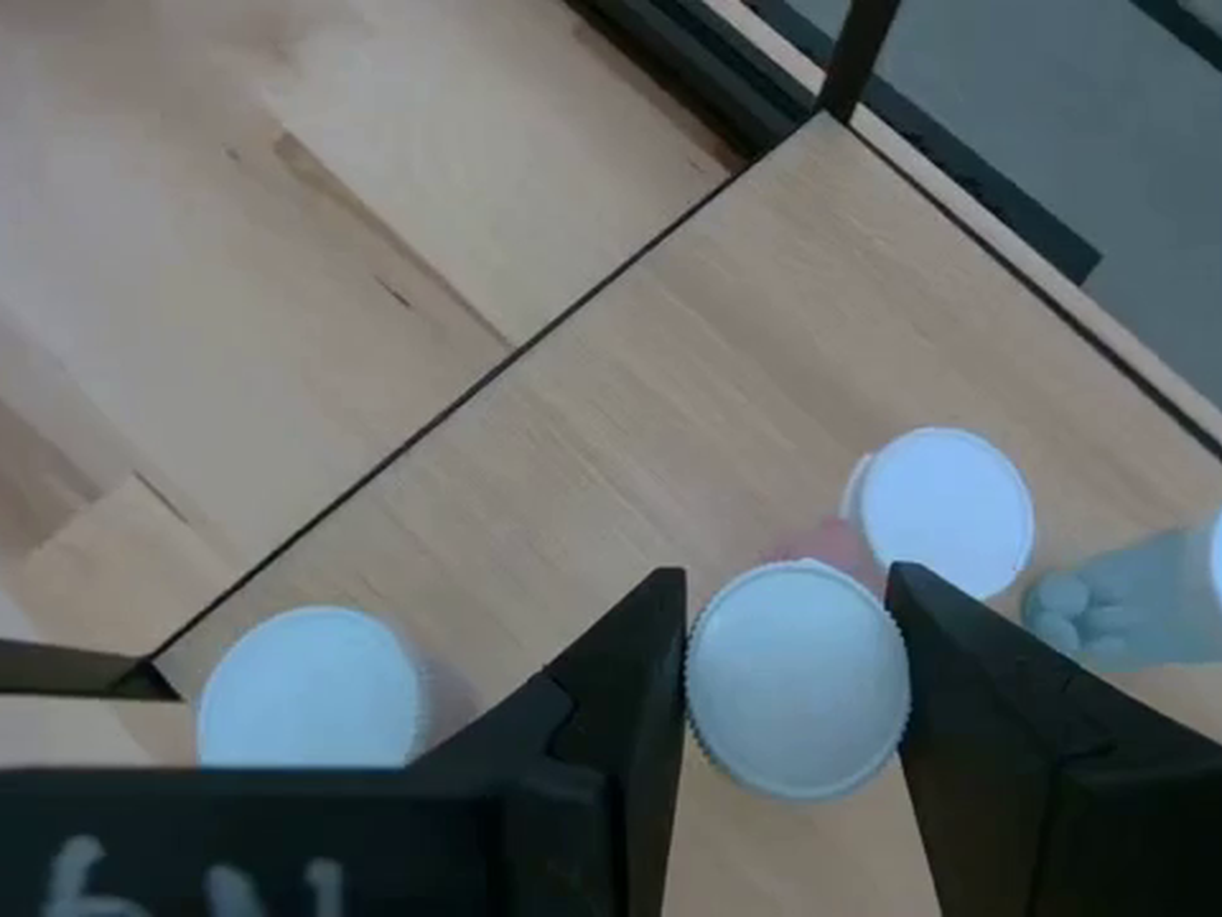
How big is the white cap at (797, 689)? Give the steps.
Physical size: about 2.6 cm
Endpoints: (787, 564), (807, 797)
Size in the image = sqrt((807 - 787)^2 + (797 - 564)^2) = 234 px
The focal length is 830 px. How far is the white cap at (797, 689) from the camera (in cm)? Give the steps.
Depth = focal length * physical size / size in the image = 830 * 2.6 / 234 = 9.2 cm
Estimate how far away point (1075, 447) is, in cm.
19.5
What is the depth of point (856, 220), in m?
0.20
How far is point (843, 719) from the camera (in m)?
0.09
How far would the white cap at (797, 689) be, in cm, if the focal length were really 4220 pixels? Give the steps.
Depth = focal length * physical size / size in the image = 4220 * 2.6 / 234 = 46.9 cm
